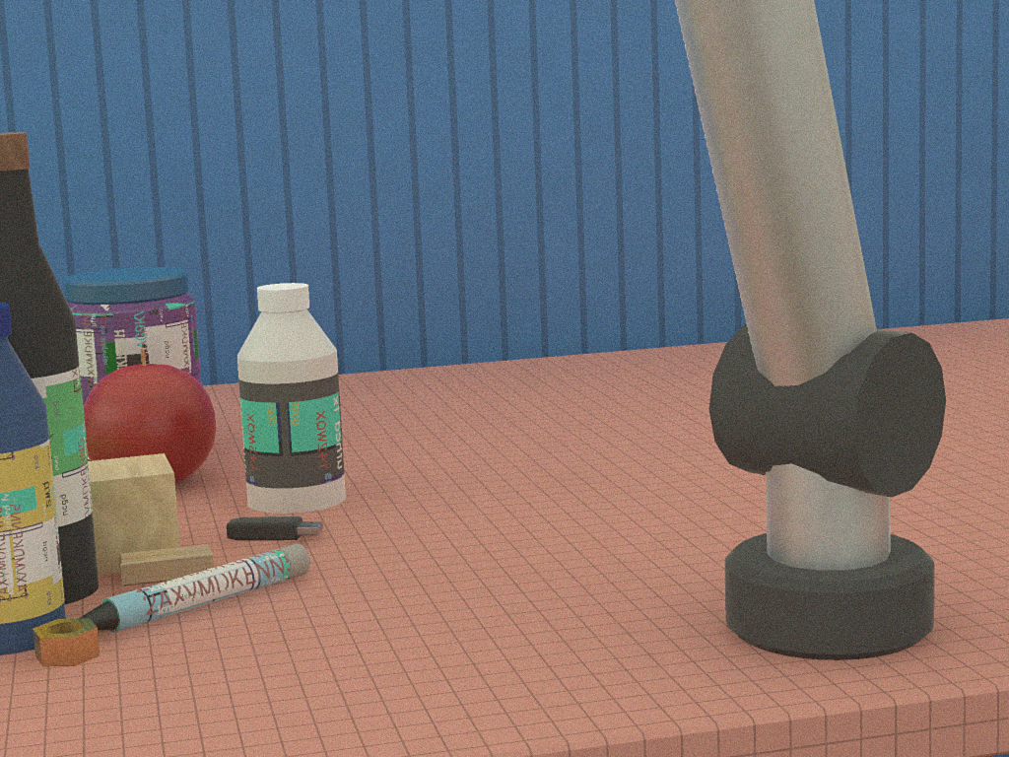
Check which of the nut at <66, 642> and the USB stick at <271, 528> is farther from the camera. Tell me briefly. The USB stick is more distant.
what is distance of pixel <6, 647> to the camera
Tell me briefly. The camera is 79 centimeters from pixel <6, 647>.
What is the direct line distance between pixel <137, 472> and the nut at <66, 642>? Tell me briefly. I'd say 16 centimeters.
